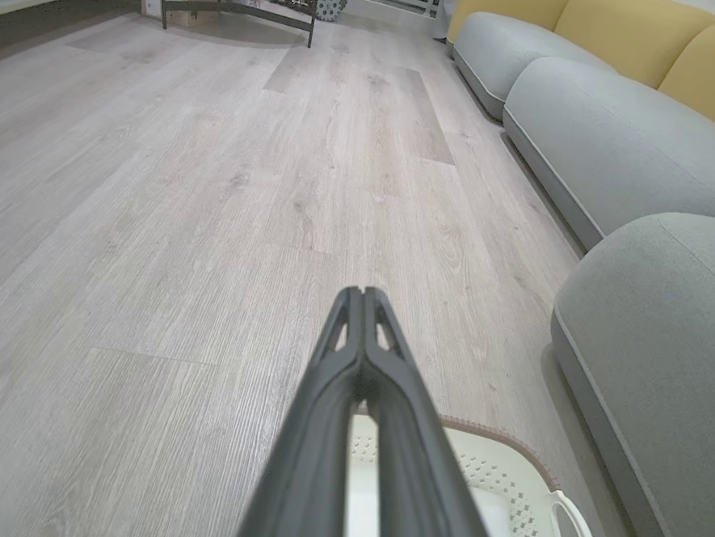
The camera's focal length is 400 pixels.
Q1. What's the depth of the spot at pixel <671, 458> in this frame?
A. 4.9 inches
B. 11.4 inches
C. 7.4 inches
D. 17.4 inches
A1. D

Q2. Say how far the spot at pixel <431, 40> is from the spot at pixel <250, 149>.
A. 51.0 inches
B. 102.3 inches
A2. B

Q3. In this image, which is closer: the spot at pixel <381, 71> or the spot at pixel <250, 149>?
A. the spot at pixel <381, 71>
B. the spot at pixel <250, 149>
A3. B

Q4. Does the spot at pixel <549, 245> lie farther from the camera than the spot at pixel <431, 40>?
A. Yes
B. No
A4. B

Q5. the depth at the spot at pixel <338, 192>?
A. 24.7 inches
B. 41.9 inches
A5. B

Q6. From where this photo was taken, how far away is the spot at pixel <268, 347>?
A. 4.7 inches
B. 25.9 inches
C. 8.3 inches
D. 14.6 inches
A6. B

Q7. Kindly provide the distance between the spot at pixel <268, 347> and the spot at pixel <338, 192>.
A. 21.1 inches
B. 13.5 inches
C. 33.1 inches
D. 8.6 inches
A7. A

